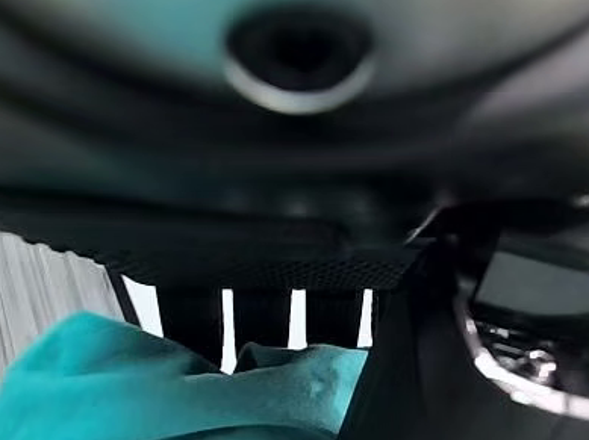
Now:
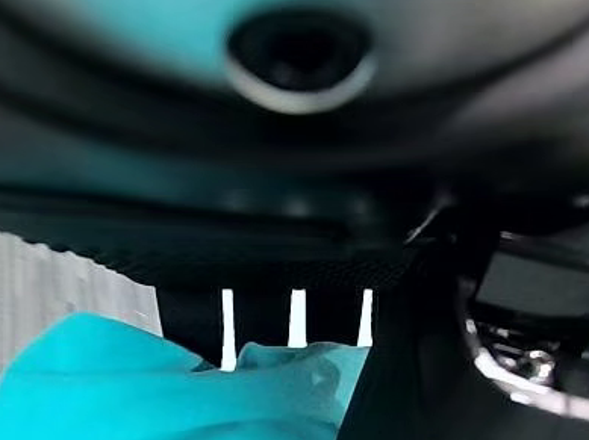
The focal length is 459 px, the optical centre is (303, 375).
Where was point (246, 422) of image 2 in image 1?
moved
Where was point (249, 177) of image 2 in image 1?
on the gripper
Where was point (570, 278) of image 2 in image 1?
on the gripper
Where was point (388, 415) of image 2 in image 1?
on the gripper
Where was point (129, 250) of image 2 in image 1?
on the gripper
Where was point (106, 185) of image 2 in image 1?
on the gripper
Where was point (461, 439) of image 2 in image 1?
on the gripper
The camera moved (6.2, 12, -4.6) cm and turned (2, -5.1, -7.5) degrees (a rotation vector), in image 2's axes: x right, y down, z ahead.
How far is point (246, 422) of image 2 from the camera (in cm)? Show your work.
Same point in image 1: it moved, so can't triangulate
Estimated depth: about 10.8 cm
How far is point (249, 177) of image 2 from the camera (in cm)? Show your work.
Same point in image 1: it moves with the camera, so can't triangulate
Estimated depth: about 5.7 cm
